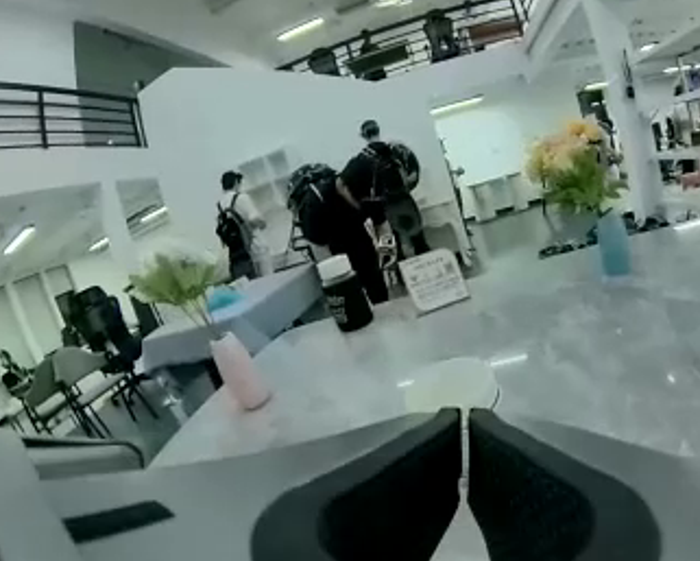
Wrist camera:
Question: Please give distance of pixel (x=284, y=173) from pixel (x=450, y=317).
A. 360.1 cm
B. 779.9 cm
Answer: A.

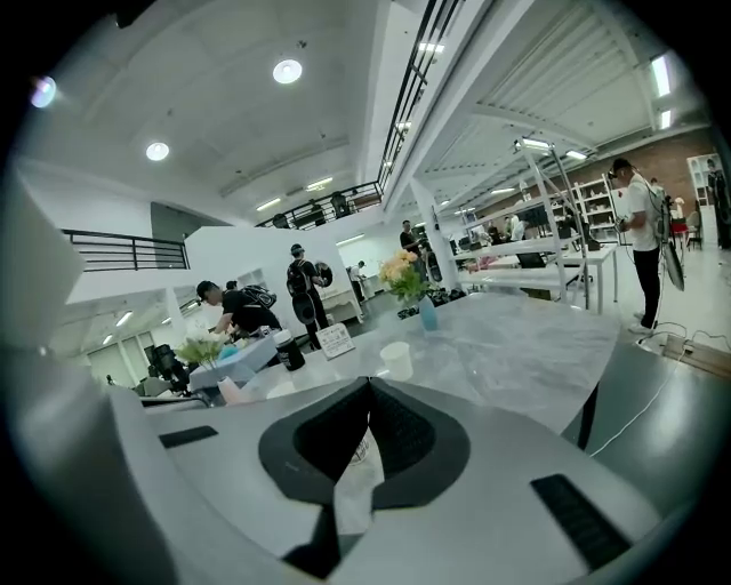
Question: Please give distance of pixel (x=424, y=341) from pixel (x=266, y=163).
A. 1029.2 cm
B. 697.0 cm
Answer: B.

